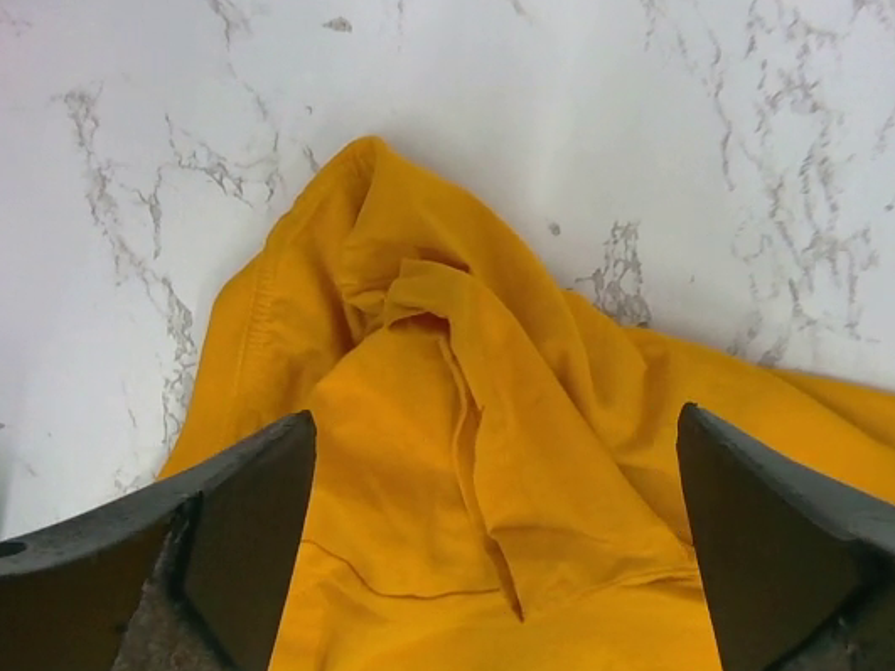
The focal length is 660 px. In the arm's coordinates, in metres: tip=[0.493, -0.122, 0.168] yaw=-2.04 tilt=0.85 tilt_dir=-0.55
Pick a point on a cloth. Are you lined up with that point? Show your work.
Cloth: pixel (498, 569)
Spot straight below the gripper: (474, 387)
Offset right in the picture ≈ 0.011 m
Offset up in the picture ≈ -0.076 m
Picture right, in the arm's axes = (cos(yaw), sin(yaw)) = (cos(-2.04), sin(-2.04)) = (-0.452, -0.892)
Picture up, in the arm's axes = (-sin(yaw), cos(yaw)) = (0.892, -0.452)
Move = offset right × picture right + offset up × picture up = 0.011 × (-0.452, -0.892) + (-0.076) × (0.892, -0.452) = (-0.073, 0.025) m
Target = tip + move = (0.493, -0.122) + (-0.073, 0.025) = (0.420, -0.097) m
Distance to move = √((-0.073)² + 0.025²) = 0.077 m
Lined up (within 0.02 m)? 0.077 ≥ 0.02, so no
